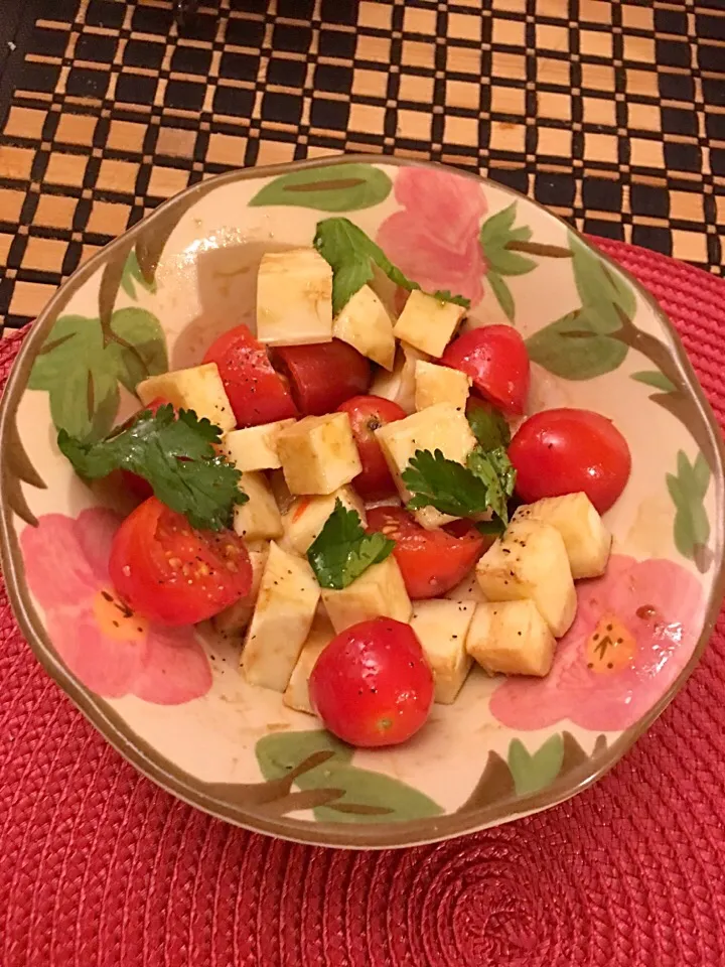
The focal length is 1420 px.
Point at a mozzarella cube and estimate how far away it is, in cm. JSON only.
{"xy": [279, 619], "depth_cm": 29.6}
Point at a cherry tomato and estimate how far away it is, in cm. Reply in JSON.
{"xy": [176, 566], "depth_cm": 28.9}
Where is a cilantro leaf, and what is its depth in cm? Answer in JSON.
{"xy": [166, 462], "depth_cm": 29.5}
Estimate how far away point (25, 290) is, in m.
0.390
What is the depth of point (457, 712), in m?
0.300
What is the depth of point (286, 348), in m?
0.320
